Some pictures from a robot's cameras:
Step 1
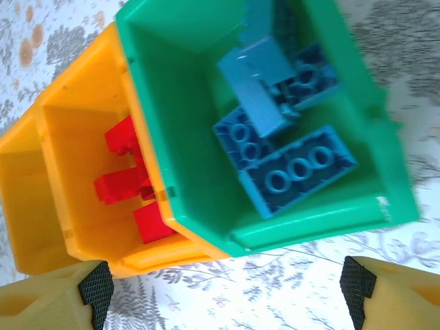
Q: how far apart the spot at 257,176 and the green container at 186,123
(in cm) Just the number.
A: 6.3
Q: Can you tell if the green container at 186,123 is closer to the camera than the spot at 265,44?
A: Nope
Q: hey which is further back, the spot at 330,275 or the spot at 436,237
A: spot at 330,275
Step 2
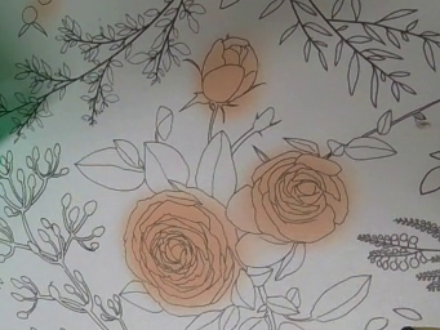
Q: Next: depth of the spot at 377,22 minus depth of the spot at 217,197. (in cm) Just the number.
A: -2.2
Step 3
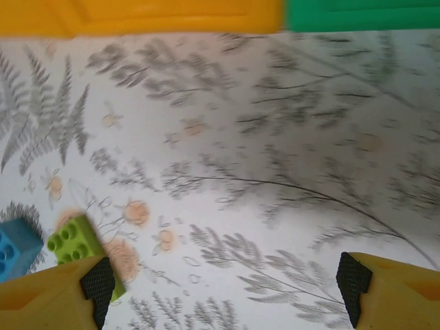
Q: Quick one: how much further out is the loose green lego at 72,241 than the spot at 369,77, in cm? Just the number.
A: 5.2
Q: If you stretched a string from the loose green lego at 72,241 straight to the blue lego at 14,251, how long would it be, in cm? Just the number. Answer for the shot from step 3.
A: 4.8
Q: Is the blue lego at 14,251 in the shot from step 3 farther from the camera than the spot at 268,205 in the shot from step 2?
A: Yep
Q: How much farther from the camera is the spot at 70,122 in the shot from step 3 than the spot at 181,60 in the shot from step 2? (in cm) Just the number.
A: 4.7
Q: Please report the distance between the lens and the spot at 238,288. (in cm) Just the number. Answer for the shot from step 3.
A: 16.1
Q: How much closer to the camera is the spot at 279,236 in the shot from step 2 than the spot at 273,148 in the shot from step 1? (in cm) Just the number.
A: 4.3
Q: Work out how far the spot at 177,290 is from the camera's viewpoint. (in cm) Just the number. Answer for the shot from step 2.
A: 15.9
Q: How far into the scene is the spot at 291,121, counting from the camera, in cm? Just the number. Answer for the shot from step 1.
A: 17.9
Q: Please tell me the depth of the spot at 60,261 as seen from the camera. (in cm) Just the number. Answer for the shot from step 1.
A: 32.2
